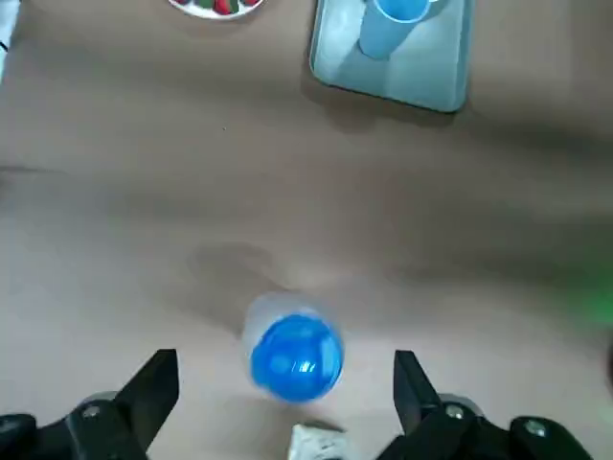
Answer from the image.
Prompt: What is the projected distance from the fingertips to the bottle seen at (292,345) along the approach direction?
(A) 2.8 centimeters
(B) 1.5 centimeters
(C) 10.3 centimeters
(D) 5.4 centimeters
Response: (C)

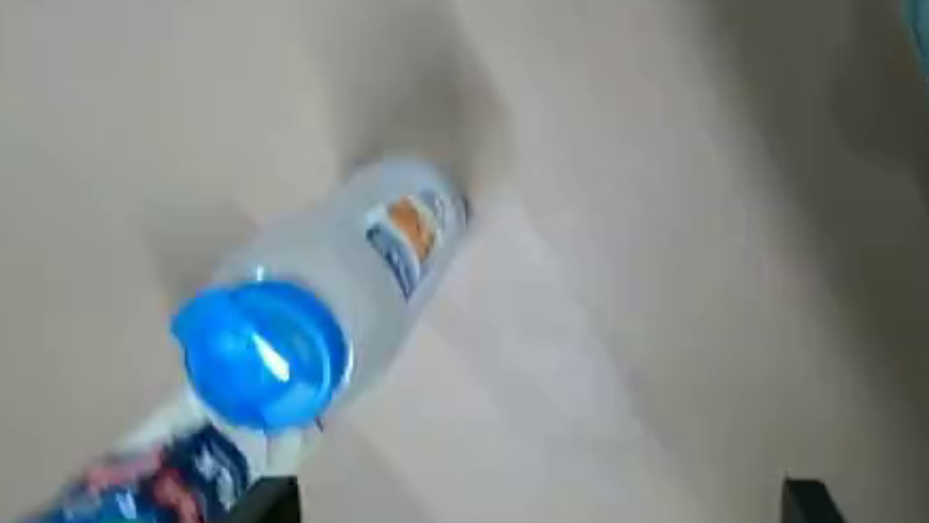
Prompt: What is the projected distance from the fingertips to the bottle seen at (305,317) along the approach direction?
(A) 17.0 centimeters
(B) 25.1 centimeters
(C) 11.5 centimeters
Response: (A)

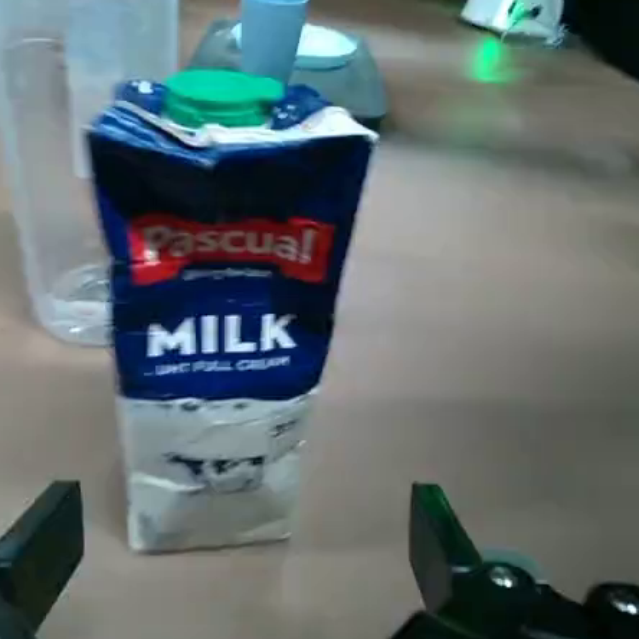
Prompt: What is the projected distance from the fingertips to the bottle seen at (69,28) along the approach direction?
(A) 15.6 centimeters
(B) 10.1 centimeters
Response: (B)

